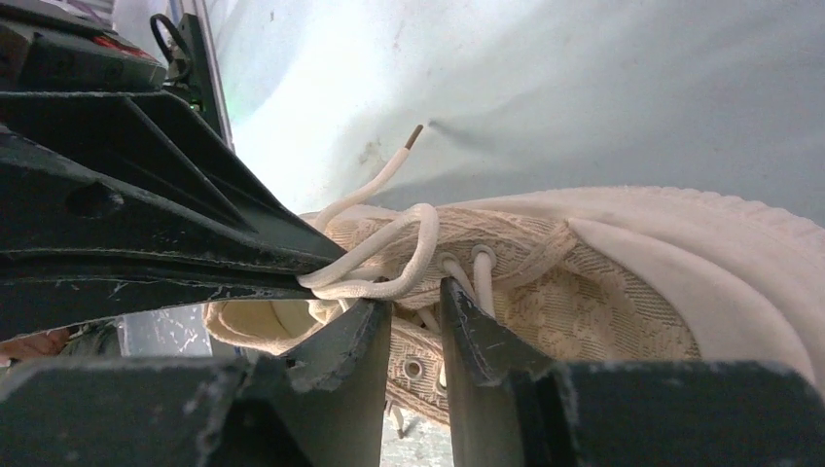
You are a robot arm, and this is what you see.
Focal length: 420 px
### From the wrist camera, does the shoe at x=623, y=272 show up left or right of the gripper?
right

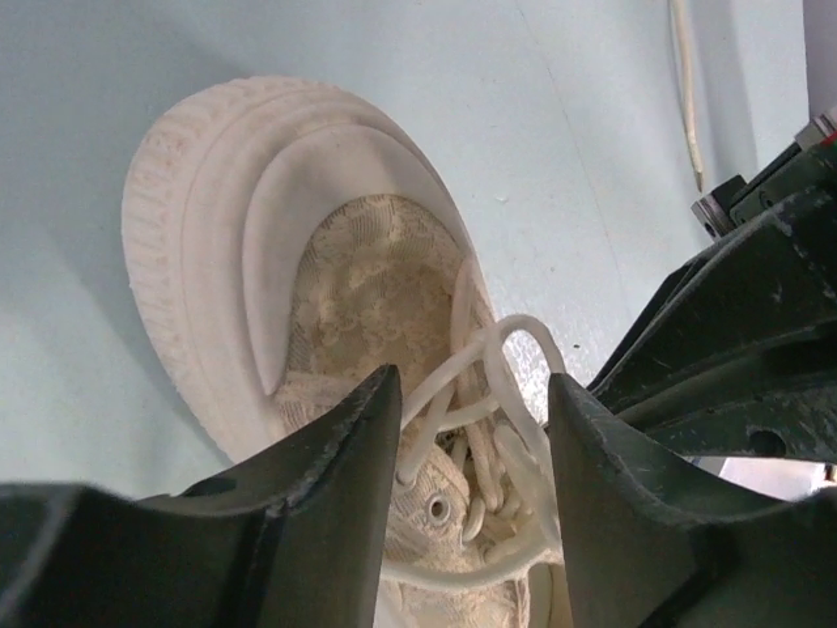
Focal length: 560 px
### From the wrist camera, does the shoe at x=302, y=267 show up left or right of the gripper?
left

